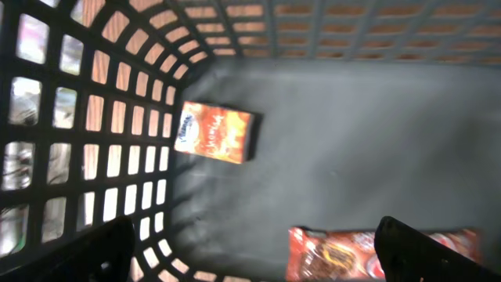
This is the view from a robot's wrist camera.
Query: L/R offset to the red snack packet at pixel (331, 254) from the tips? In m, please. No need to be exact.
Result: 0.08 meters right
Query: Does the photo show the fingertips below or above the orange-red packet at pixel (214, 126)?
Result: Below
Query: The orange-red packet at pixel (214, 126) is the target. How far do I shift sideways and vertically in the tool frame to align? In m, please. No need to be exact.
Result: 0.04 meters left and 0.03 meters down
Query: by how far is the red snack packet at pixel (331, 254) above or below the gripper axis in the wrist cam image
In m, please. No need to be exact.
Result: 0.14 meters down
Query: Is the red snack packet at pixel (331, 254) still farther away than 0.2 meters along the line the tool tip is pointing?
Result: No
